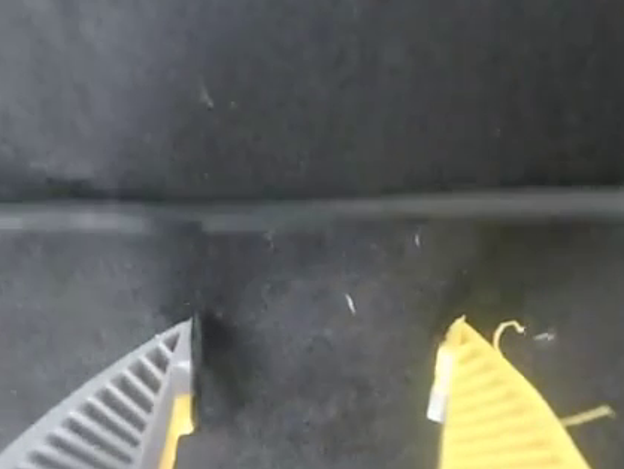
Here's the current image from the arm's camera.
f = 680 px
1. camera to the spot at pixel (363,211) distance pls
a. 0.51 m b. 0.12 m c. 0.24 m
b
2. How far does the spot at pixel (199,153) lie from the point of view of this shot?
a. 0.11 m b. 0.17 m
a
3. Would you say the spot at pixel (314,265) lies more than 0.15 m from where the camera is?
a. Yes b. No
b
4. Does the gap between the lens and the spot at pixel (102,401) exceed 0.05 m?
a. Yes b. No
a
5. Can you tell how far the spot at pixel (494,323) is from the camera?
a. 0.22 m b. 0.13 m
b
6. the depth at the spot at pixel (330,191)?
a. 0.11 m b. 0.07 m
a
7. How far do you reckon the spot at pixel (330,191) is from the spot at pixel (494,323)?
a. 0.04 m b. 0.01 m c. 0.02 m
a
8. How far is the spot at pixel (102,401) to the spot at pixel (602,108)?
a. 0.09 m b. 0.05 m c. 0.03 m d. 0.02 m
a
